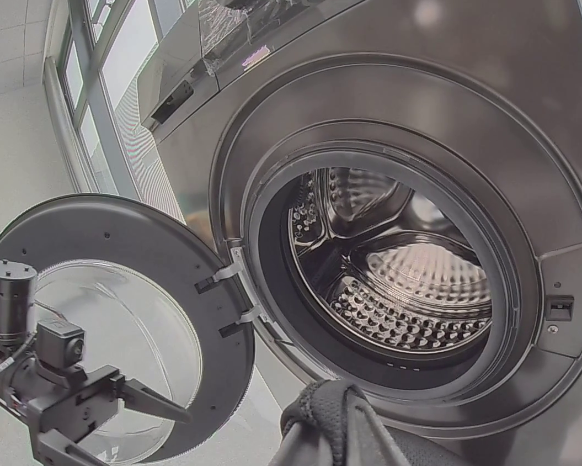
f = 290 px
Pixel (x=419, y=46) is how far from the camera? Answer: Roughly 6.2 in.
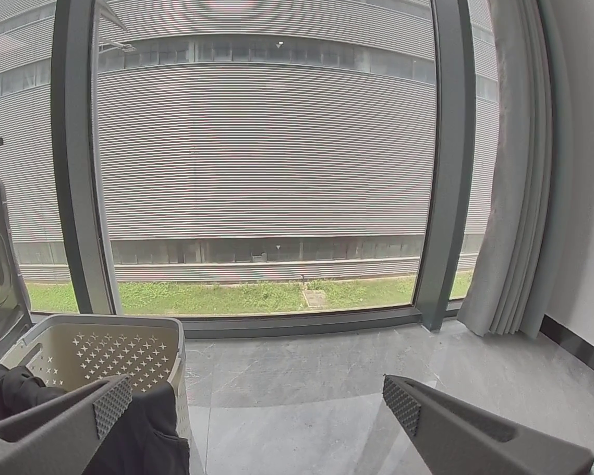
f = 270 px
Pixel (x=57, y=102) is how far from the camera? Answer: Roughly 24.5 in.
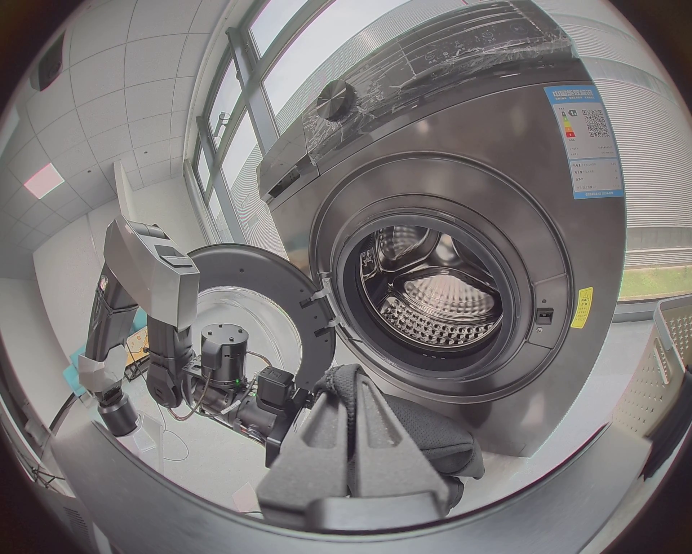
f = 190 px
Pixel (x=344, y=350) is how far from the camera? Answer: Roughly 19.6 in.
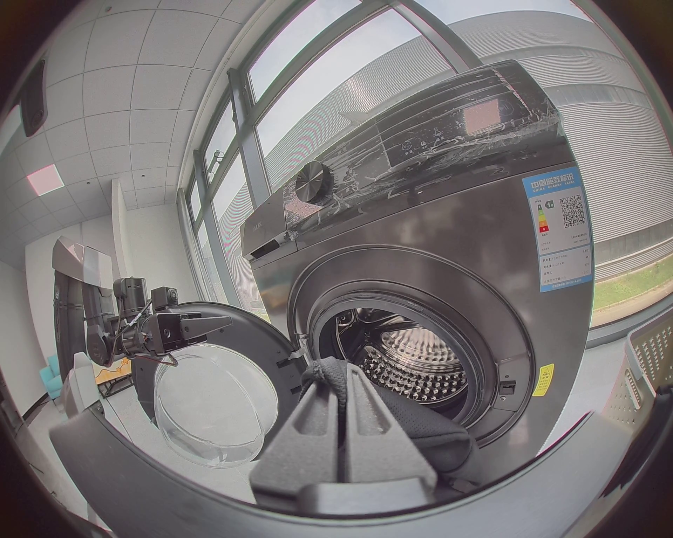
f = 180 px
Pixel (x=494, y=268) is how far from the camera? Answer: Roughly 5.8 in.
